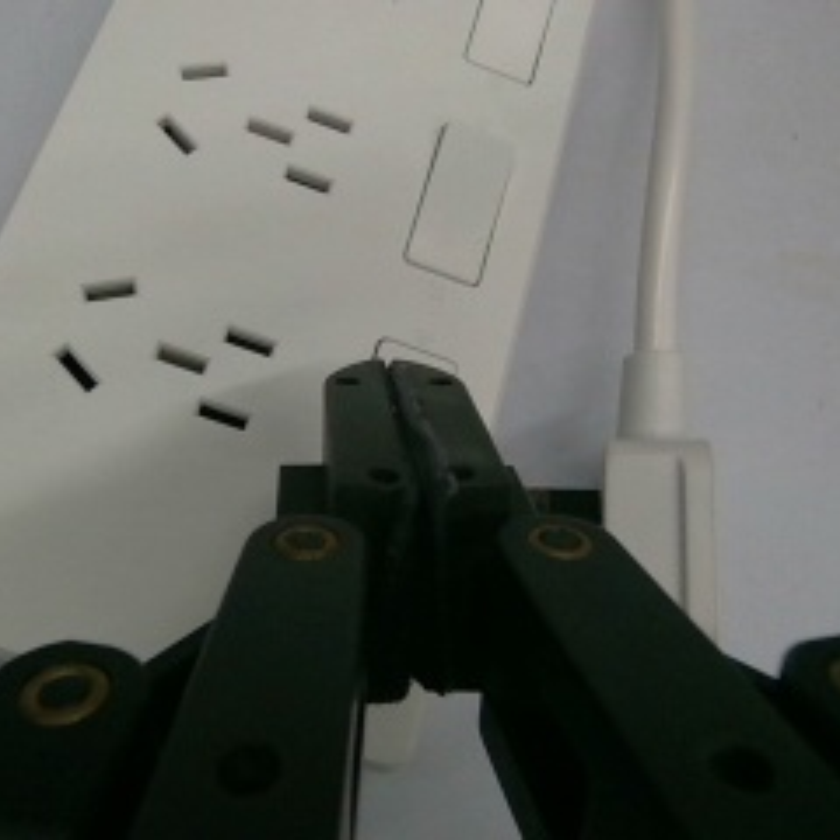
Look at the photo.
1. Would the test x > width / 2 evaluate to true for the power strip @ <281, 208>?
no
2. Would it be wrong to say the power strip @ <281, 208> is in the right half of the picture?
yes
